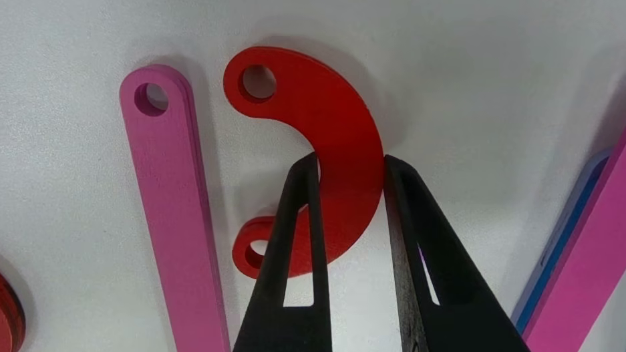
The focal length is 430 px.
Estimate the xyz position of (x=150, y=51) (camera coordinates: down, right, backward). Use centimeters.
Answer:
(-3.4, -4.4, -11.9)

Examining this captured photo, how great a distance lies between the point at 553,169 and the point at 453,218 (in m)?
0.033

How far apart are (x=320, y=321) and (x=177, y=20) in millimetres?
86

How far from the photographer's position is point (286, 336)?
0.073 metres

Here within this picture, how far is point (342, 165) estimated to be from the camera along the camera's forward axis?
0.119 metres

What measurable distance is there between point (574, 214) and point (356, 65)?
83 millimetres

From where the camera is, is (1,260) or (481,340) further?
(1,260)

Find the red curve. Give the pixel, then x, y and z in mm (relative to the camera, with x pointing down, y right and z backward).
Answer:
[325, 151], at (-6, 3, -117)

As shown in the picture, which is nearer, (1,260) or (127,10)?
(127,10)

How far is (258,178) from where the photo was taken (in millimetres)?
133

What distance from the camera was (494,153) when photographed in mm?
128

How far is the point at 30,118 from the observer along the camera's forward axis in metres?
0.127

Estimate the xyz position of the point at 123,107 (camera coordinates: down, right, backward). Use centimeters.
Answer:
(-1.8, -5.1, -11.7)

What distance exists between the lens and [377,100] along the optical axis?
12.2cm

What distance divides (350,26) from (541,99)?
0.191ft

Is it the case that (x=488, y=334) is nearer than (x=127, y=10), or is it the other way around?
(x=488, y=334)

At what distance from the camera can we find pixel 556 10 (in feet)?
0.366

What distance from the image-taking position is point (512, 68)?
0.118 meters
